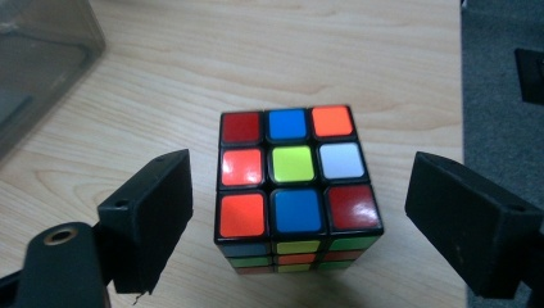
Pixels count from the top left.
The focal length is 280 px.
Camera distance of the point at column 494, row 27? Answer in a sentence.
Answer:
It's 121.2 centimeters away.
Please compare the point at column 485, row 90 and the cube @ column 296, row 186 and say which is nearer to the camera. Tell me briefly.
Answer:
The cube @ column 296, row 186.
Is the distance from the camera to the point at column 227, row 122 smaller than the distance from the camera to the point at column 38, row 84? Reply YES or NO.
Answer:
YES
